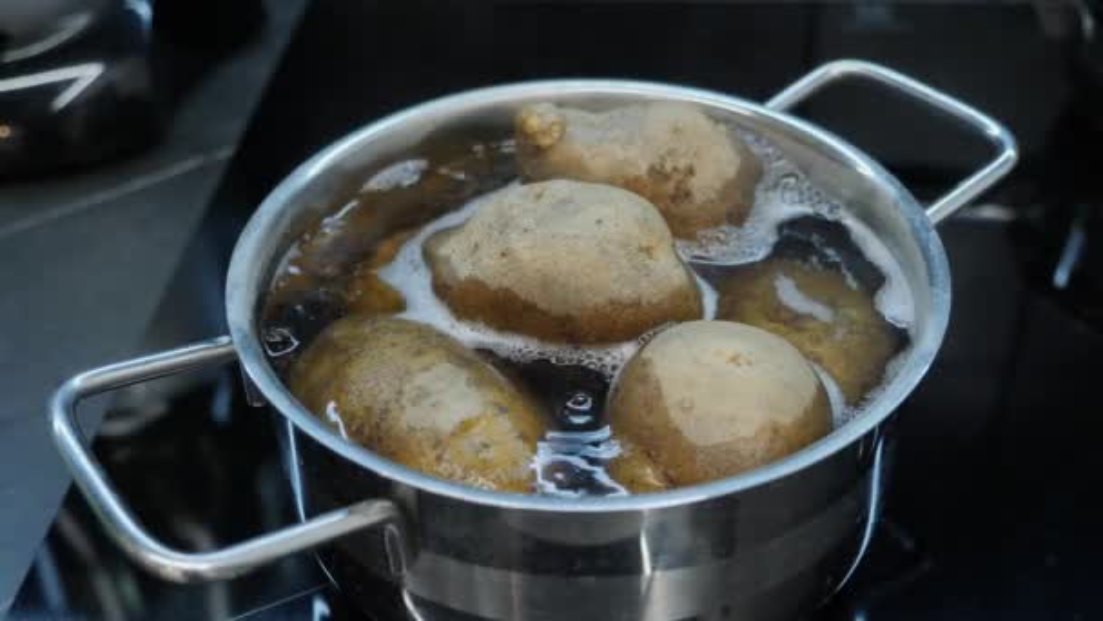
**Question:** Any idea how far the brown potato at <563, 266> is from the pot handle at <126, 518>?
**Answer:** Roughly 153 mm.

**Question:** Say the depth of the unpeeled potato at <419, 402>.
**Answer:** I'd estimate 515 mm.

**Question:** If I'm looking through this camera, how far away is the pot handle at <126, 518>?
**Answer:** Its depth is about 470 mm.

